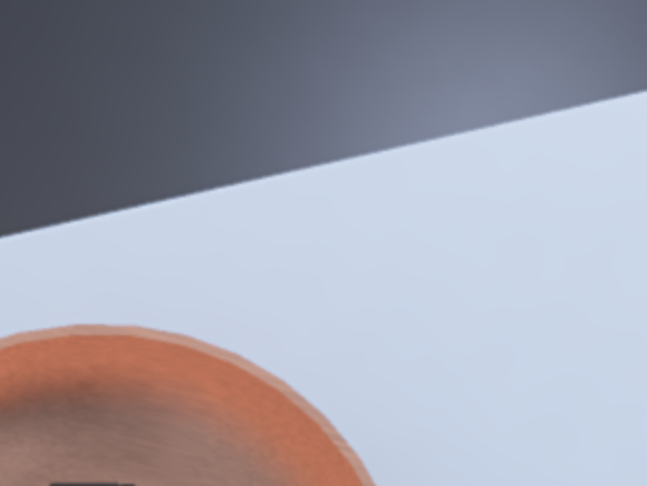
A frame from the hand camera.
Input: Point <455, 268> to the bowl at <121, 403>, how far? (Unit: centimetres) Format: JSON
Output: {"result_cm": 11.5}
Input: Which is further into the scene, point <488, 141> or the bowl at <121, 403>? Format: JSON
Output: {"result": "point <488, 141>"}
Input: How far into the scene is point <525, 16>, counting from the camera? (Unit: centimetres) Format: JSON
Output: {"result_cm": 135.5}
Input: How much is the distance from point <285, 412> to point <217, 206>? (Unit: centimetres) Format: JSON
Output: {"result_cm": 8.7}
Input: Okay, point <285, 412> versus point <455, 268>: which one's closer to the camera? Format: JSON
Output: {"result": "point <285, 412>"}
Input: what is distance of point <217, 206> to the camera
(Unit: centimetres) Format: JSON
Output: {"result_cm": 41.5}
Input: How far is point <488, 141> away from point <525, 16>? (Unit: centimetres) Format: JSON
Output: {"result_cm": 96.7}
